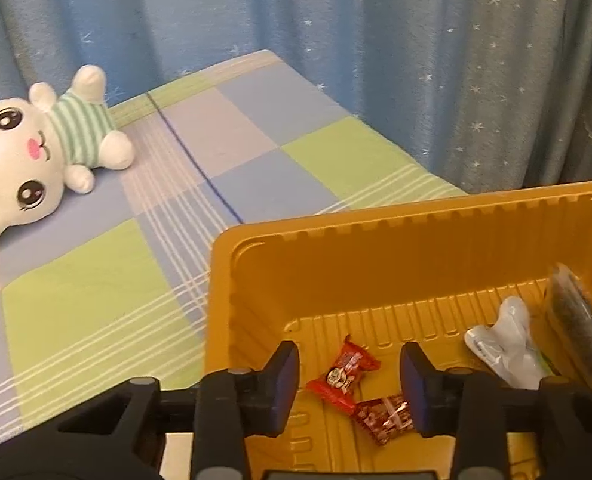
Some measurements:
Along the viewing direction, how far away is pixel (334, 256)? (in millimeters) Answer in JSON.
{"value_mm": 267}
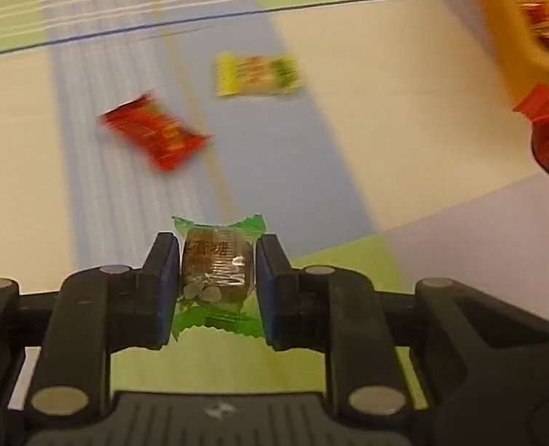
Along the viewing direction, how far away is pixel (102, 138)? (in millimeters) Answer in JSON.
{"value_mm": 279}
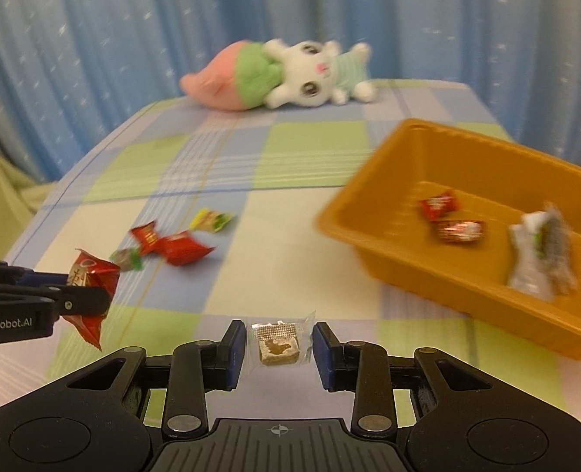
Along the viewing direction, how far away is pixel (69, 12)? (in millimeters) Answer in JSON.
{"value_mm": 622}
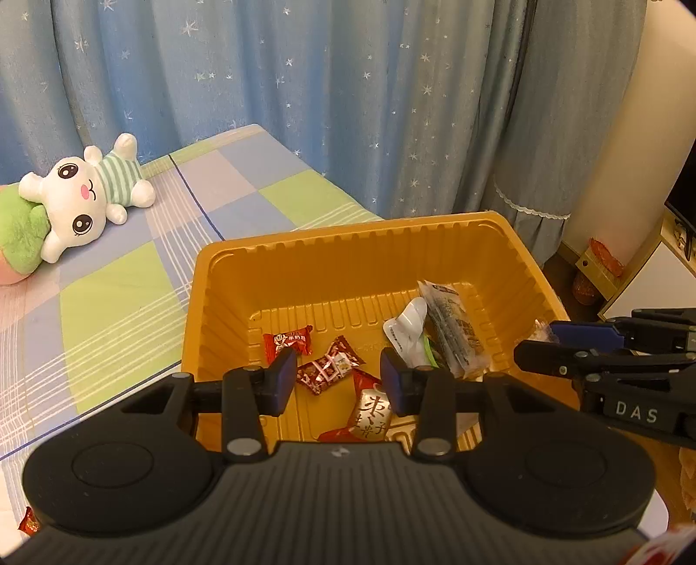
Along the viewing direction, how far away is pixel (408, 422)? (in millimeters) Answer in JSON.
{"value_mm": 223}
